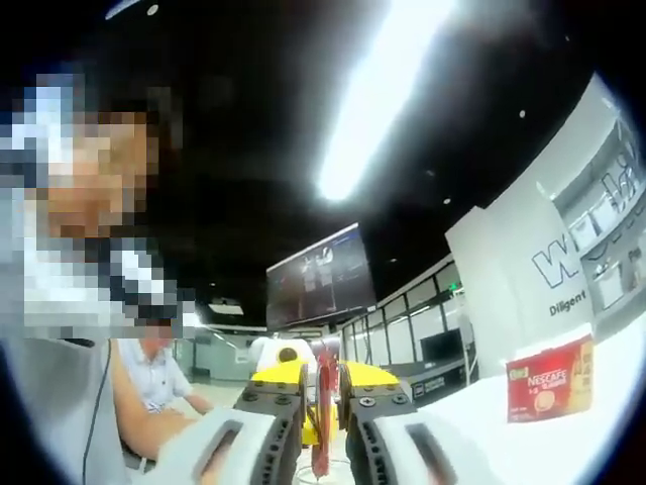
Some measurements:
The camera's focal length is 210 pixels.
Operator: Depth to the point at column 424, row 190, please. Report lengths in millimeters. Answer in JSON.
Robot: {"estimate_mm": 2212}
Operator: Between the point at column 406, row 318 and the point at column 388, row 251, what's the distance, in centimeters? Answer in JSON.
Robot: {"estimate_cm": 207.1}
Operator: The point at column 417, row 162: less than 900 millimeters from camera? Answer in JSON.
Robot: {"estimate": false}
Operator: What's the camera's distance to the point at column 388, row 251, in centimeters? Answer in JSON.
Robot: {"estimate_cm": 327.7}
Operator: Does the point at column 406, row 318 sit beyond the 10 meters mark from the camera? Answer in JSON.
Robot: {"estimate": false}
